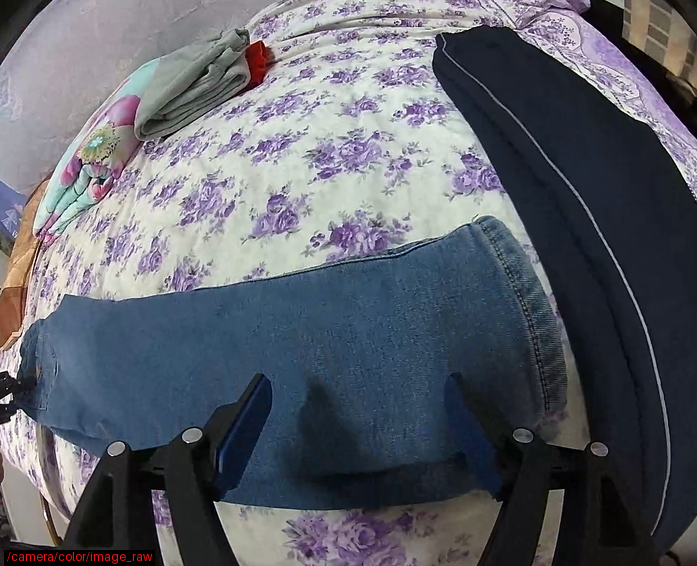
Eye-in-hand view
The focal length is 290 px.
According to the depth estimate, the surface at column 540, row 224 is 16.4 centimetres from the camera.
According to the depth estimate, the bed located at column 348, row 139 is 24.8 centimetres from the camera.
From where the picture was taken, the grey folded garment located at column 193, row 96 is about 36.4 centimetres away.
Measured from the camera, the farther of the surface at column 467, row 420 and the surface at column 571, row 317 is the surface at column 571, row 317.
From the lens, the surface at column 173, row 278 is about 22.5 centimetres away.
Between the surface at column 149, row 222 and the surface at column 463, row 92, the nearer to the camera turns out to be the surface at column 463, row 92.
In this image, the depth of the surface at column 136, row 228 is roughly 29.3 centimetres.
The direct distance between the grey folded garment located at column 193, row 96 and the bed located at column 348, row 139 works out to 34.5 centimetres.
